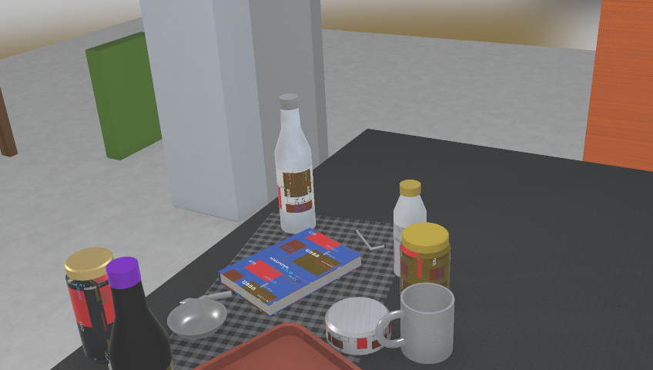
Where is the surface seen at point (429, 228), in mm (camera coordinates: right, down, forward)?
(140, 59, 937)

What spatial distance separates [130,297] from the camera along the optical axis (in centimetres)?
65.0

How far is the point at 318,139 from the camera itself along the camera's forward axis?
236.0 centimetres

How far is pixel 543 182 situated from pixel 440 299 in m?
0.510

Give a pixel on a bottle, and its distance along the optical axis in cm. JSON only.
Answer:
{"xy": [135, 322], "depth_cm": 66.0}

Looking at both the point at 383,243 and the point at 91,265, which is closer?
the point at 91,265

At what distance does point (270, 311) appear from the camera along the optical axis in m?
0.949

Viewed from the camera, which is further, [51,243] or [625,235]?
[51,243]

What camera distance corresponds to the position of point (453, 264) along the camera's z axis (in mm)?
1045

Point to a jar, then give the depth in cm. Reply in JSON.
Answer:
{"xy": [92, 299], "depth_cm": 83.4}

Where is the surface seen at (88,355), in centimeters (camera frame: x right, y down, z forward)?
(-30.5, 21.8, 87.8)

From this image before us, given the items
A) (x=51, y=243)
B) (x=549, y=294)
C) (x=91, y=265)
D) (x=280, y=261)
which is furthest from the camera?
(x=51, y=243)

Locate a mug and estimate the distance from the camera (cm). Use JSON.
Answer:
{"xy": [423, 327], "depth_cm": 82.4}

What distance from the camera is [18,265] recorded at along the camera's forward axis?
2.627m

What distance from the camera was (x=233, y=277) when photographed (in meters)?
1.006

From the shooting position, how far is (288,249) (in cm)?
107.1

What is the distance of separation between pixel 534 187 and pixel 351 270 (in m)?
0.431

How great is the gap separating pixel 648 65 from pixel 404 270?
2.054 metres

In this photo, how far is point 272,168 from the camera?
2.515m

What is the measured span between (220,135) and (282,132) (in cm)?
164.7
